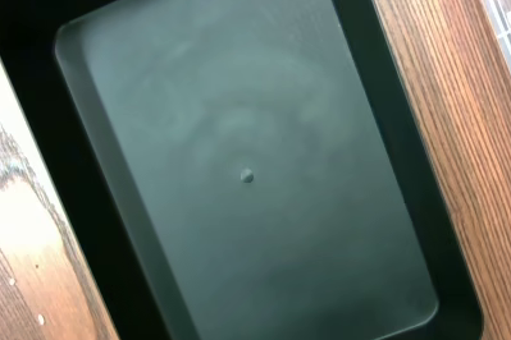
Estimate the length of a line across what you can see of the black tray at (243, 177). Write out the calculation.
True size ~ 19.2 cm
Edge pixels: (77, 234), (412, 115)
Size in the image = sqrt((412 - 77)**2 + (234 - 115)**2) = 356 px
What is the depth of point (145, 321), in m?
0.251
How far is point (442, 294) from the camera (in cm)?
25.1
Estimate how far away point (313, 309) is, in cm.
26.1
